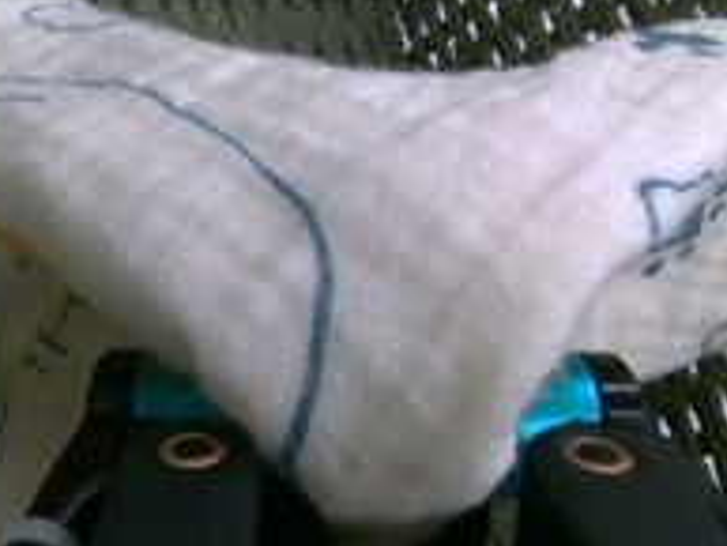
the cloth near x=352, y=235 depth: 0.078 m
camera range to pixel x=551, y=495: 0.069 m
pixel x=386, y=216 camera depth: 0.078 m
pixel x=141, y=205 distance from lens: 0.080 m
